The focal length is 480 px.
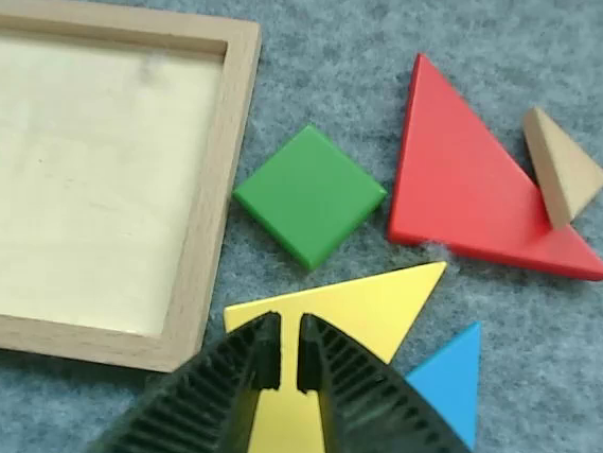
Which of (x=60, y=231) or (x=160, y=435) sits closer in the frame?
(x=160, y=435)

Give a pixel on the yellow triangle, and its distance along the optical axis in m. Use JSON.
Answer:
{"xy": [352, 298], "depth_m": 0.138}

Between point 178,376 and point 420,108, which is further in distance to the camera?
point 420,108

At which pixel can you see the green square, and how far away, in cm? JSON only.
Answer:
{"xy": [309, 195], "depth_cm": 14.8}

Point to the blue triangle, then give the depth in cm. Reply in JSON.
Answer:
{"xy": [453, 380], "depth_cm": 13.1}

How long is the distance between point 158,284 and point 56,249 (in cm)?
3.4

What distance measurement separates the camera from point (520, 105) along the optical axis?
166 mm

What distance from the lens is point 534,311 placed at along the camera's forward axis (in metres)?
0.14

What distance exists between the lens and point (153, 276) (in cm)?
14.8

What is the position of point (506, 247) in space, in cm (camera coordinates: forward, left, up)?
(14.2, -6.1, -0.6)

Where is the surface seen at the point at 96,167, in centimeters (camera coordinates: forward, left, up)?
(15.9, 6.7, 1.9)

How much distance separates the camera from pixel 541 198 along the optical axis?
147mm

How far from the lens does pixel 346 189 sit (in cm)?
14.8

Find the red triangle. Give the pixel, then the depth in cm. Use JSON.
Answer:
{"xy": [459, 193], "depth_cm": 14.7}

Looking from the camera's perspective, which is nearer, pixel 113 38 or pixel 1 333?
pixel 1 333

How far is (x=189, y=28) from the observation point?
0.550 feet

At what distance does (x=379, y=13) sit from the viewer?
7.04 inches

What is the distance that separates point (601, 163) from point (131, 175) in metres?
0.16

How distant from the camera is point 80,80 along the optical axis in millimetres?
169

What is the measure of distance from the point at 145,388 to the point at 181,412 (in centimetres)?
5.9

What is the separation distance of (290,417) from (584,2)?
0.18m

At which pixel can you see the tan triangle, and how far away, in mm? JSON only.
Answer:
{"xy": [564, 167], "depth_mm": 144}
